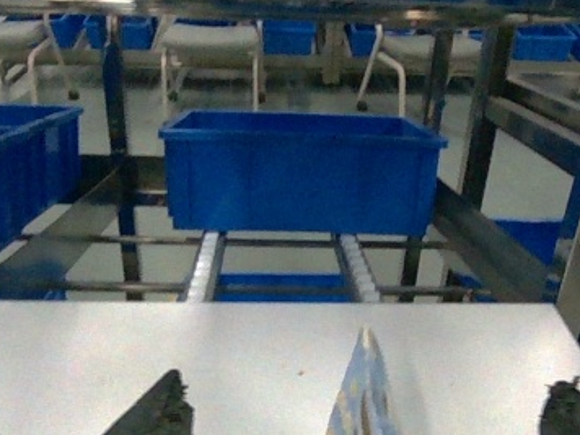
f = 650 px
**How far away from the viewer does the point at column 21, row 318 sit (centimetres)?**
64.6

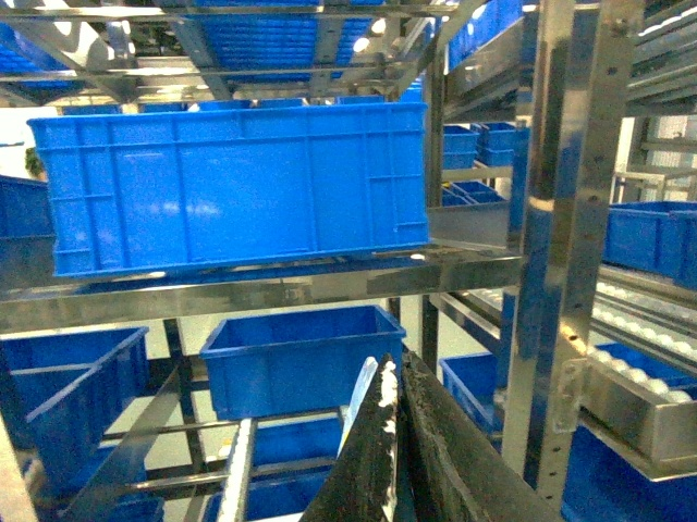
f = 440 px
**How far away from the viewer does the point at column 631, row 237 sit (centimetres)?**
124.6

